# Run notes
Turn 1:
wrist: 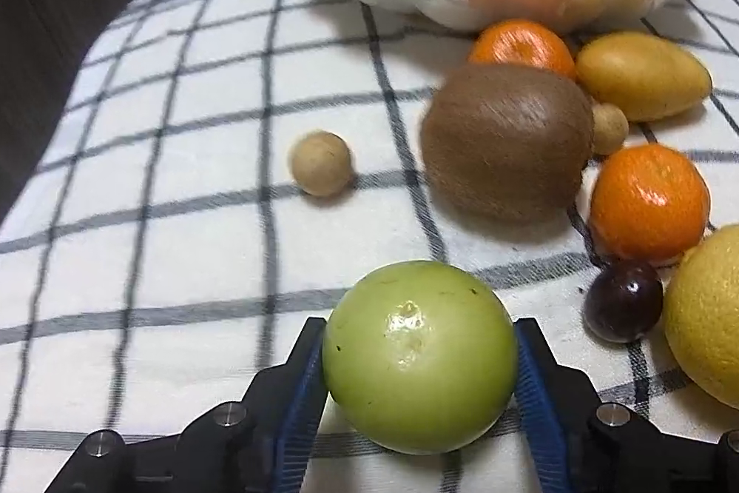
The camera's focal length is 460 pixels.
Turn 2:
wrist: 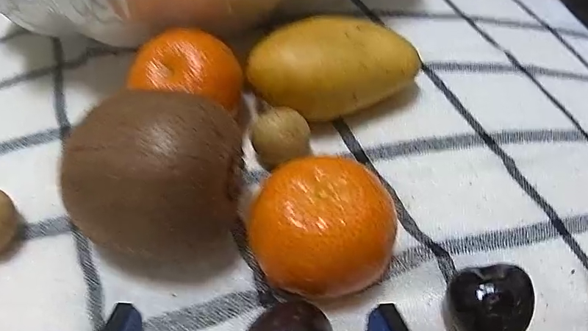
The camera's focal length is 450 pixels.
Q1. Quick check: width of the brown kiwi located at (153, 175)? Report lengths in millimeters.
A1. 57 millimeters

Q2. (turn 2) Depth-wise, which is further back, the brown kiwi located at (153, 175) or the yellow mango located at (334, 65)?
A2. The yellow mango

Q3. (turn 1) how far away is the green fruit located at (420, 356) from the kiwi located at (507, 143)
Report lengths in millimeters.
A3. 78 millimeters

